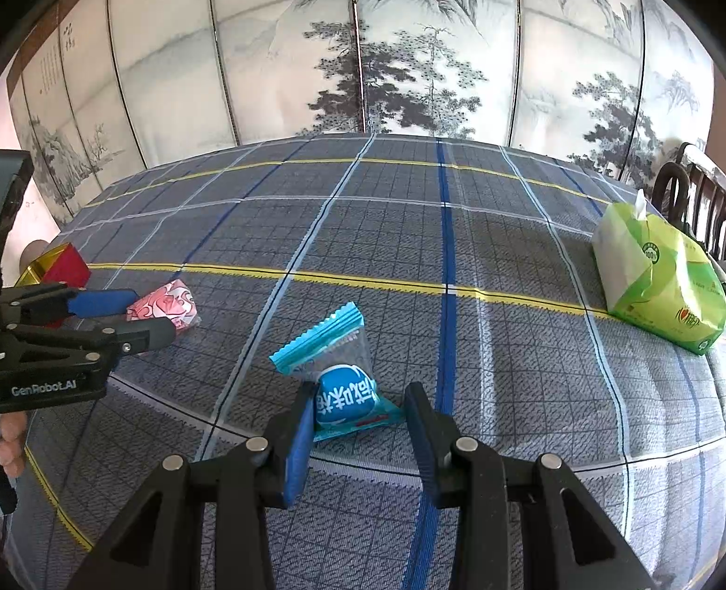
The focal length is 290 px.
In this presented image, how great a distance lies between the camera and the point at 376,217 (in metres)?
0.232

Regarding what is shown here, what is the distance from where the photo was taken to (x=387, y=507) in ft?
0.296

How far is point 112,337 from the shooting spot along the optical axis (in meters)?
0.100

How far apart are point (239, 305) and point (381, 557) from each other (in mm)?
159

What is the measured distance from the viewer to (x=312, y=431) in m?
0.097

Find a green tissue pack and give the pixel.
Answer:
(661, 289)

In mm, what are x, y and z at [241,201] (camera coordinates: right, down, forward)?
(-128, -101, 277)

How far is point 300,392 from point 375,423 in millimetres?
33

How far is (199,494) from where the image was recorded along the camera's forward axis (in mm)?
56

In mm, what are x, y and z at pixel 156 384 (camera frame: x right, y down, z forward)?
(-122, 51, 131)

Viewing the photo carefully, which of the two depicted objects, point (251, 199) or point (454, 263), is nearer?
point (454, 263)

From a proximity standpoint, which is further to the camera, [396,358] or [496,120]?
[496,120]

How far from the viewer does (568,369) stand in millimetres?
125

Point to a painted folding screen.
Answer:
(366,60)

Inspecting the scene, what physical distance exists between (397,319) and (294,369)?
6.6 centimetres

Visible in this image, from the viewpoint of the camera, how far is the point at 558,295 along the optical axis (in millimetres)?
163

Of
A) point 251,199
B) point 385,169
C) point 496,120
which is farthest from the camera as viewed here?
point 496,120

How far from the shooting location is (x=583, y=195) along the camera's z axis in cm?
27.9

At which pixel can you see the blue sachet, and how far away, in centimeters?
(343, 392), 10.3 centimeters

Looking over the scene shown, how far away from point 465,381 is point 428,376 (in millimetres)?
19

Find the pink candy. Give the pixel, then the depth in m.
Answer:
(169, 303), 0.146 m
